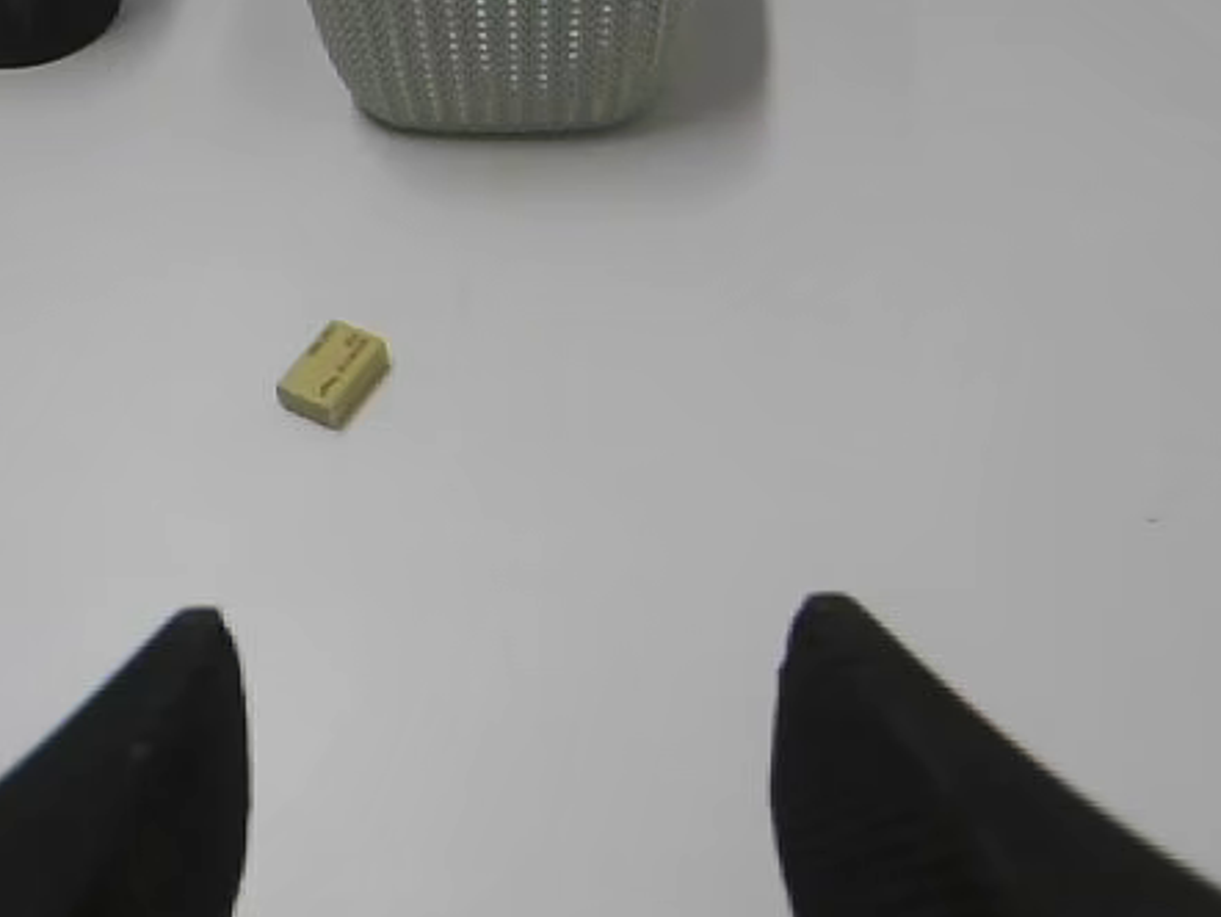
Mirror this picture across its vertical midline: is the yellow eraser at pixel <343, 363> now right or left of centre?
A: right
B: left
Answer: A: right
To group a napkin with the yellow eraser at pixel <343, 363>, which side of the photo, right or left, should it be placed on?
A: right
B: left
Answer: B: left
